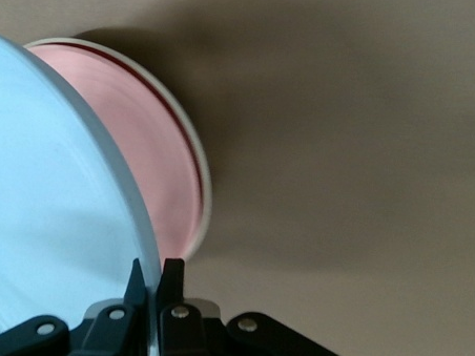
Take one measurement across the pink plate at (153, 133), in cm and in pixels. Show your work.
True span ≈ 15.5 cm
Opposite edges: (81, 40), (204, 235)
Span in the image = √((204 − 81)² + (235 − 40)²) = 231 px
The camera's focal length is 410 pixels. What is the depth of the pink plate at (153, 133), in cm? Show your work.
Distance from the camera = focal length × true span ÷ span in the image = 410 × 15.5 ÷ 231 = 27.5 cm
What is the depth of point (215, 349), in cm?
10.7
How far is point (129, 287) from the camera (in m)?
0.136
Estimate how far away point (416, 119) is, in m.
0.227
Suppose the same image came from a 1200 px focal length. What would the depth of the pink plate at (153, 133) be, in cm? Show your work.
Distance from the camera = focal length × true span ÷ span in the image = 1200 × 15.5 ÷ 231 = 80.5 cm
